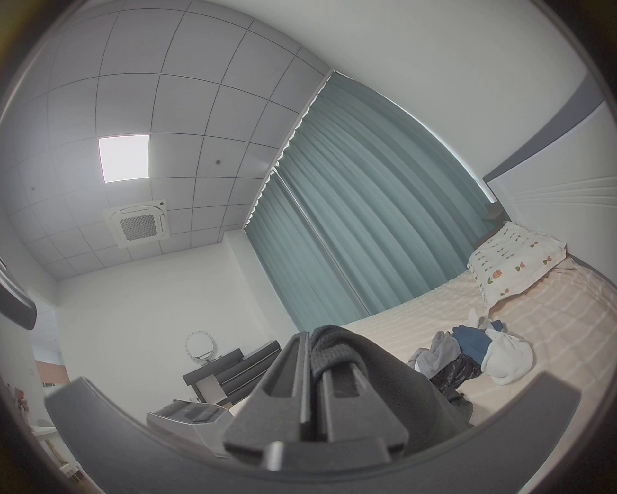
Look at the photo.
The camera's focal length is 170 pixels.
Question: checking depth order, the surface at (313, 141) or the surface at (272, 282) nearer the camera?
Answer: the surface at (313, 141)

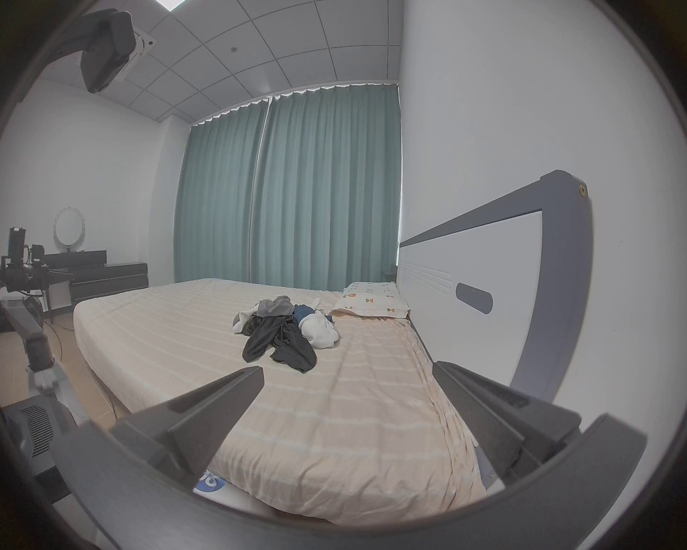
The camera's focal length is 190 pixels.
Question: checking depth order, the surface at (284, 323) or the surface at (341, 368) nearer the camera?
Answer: the surface at (341, 368)

